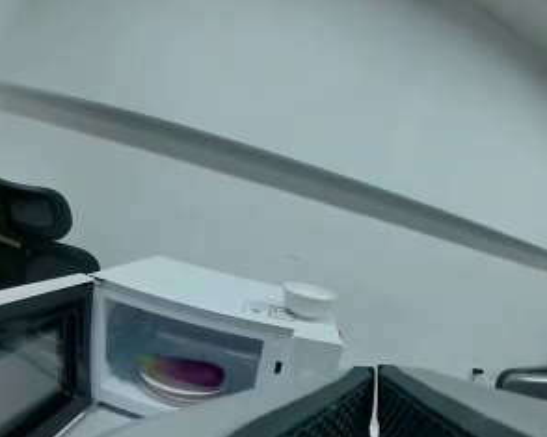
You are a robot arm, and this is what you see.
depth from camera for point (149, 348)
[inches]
26 inches.
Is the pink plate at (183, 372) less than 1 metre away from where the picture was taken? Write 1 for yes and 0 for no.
1
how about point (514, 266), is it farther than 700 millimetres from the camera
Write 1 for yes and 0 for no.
1
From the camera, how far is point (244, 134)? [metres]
1.45 metres.
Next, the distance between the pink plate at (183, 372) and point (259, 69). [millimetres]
1405 millimetres.
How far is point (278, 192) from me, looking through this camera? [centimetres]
159 centimetres.
